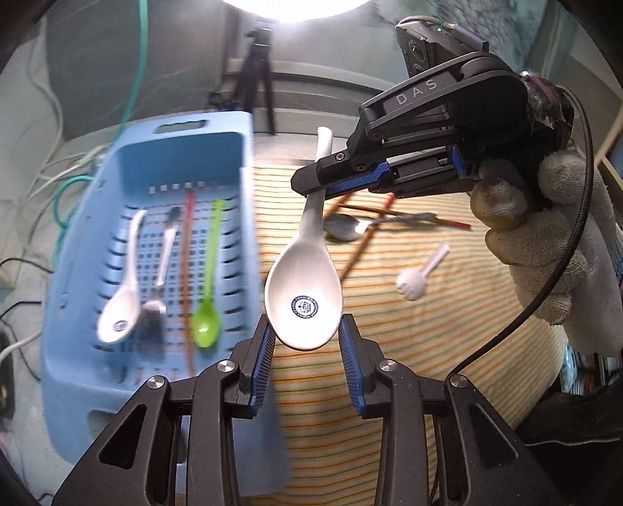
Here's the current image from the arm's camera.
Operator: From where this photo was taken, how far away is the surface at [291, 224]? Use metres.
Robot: 0.241
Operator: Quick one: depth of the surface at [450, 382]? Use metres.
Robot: 0.062
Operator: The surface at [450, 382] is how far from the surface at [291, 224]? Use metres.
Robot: 0.205
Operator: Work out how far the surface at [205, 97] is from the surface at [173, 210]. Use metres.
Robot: 0.232
